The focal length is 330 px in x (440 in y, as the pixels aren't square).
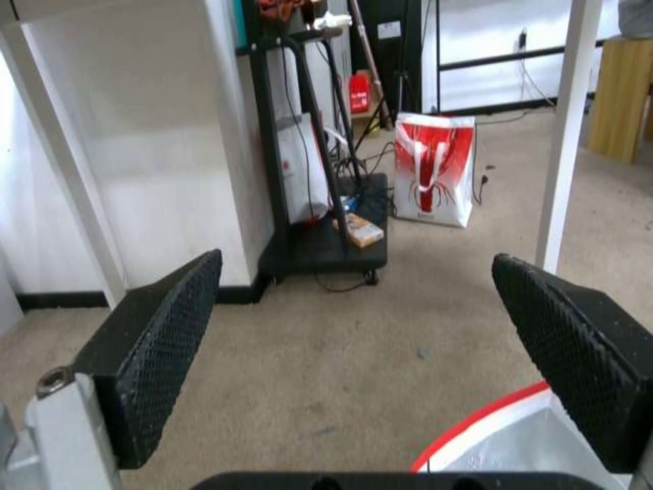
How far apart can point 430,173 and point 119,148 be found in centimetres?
98.3

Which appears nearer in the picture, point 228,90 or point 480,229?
point 228,90

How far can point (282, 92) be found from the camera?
1.08m

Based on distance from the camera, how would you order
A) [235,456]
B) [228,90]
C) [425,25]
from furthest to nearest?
[425,25], [228,90], [235,456]

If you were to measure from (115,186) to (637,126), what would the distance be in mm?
2049

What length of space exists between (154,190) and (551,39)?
8.923ft

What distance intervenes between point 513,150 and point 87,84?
1.91 metres

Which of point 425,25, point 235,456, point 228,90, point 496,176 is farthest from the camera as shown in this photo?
point 425,25

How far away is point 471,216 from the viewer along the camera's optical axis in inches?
49.96

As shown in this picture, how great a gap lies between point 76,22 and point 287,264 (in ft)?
2.33

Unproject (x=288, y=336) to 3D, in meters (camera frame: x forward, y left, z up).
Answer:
(0.881, 0.103, -0.178)

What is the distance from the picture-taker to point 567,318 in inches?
3.32

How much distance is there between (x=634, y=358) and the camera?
0.230ft

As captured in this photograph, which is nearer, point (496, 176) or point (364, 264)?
point (364, 264)

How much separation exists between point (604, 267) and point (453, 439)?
0.94 m

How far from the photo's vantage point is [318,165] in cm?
109.0

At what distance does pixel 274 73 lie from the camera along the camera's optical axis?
1021mm

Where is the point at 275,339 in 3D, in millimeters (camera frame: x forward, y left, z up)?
(879, 136, -185)

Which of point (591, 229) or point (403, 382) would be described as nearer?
point (403, 382)

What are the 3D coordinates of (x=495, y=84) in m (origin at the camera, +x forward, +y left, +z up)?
(2.486, -1.284, 0.929)

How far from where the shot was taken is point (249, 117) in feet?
3.28

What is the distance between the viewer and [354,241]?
1041 mm

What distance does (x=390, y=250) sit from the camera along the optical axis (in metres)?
1.15
